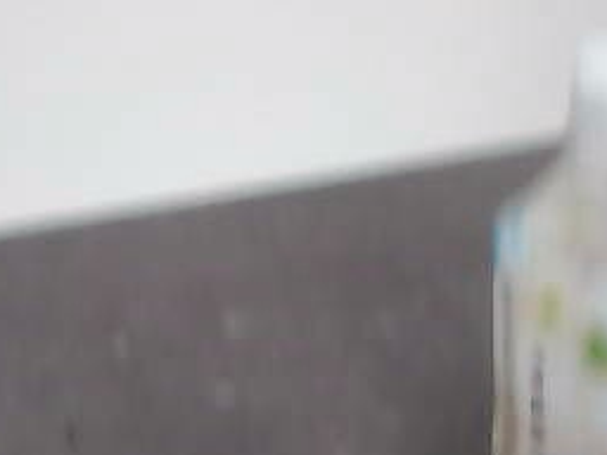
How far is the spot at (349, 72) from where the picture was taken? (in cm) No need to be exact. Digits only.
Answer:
74
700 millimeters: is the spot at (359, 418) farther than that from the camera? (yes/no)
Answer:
no
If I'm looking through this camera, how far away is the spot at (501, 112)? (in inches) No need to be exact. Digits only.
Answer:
30
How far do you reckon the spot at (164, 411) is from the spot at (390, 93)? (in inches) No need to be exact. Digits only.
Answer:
13
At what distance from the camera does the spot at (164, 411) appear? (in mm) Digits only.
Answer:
505
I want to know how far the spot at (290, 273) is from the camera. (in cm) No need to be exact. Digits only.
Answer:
63
